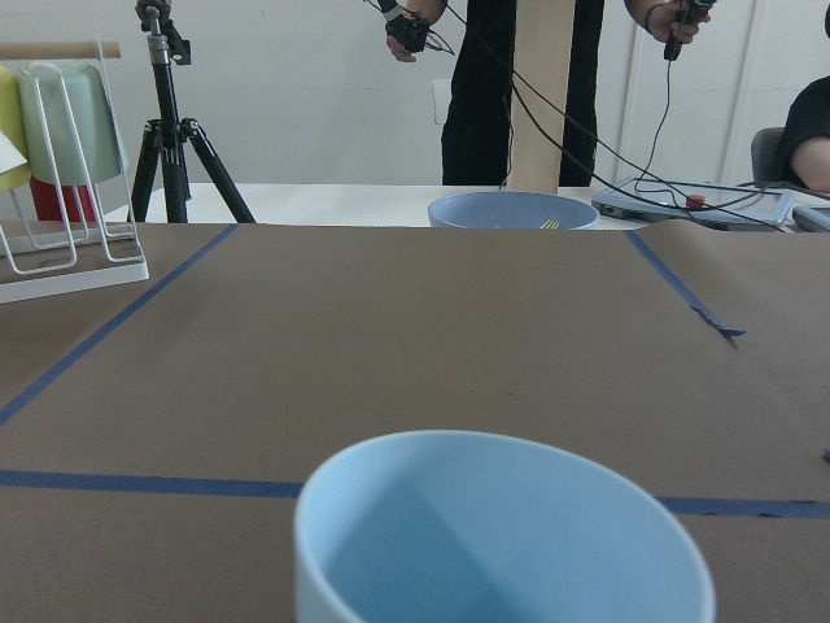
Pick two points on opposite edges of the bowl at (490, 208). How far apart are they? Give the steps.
Actual span ≈ 19.7 cm
Edges: (428, 208), (595, 210)
Apparent span = √((595 − 428)² + (210 − 208)²) = 167 px
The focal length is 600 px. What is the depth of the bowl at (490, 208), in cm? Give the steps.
Distance = focal length × actual span / apparent span = 600 × 19.7 / 167 = 70.8 cm
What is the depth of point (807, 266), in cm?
50.7
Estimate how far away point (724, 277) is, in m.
0.48
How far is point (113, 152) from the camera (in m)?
0.49
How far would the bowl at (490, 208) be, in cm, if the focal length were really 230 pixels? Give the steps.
Distance = focal length × actual span / apparent span = 230 × 19.7 / 167 = 27.1 cm
